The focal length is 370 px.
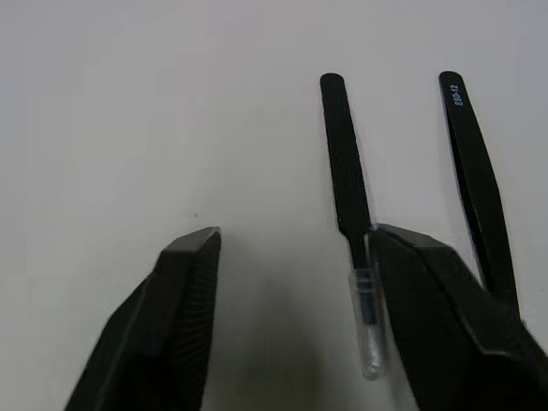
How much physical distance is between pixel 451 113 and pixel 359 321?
3.21 inches

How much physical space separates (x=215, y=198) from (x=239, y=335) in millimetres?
41

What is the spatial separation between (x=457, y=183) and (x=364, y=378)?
6.5 cm

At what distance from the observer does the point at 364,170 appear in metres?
0.116

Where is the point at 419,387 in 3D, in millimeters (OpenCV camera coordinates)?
(28, 35, 72)

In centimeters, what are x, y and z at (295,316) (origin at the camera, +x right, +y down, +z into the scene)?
(0.5, 2.8, 9.2)

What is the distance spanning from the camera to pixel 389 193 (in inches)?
4.38

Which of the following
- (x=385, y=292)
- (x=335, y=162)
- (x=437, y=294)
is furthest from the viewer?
(x=335, y=162)

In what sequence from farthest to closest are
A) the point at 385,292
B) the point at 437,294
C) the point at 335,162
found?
the point at 335,162, the point at 385,292, the point at 437,294

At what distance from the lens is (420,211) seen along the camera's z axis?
10.8cm

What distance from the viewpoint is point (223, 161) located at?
0.119m

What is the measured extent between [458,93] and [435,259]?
0.092 m

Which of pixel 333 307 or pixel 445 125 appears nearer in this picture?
pixel 333 307

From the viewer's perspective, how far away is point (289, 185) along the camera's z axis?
113mm

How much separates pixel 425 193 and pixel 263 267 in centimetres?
5.4

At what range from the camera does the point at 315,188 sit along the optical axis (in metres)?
0.112

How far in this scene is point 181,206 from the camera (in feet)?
0.358

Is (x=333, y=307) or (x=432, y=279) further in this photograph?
(x=333, y=307)

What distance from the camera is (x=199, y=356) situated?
0.243 feet

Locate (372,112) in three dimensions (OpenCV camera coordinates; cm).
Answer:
(3.5, -3.3, 13.1)

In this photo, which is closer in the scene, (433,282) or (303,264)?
(433,282)

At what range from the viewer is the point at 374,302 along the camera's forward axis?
0.095 m
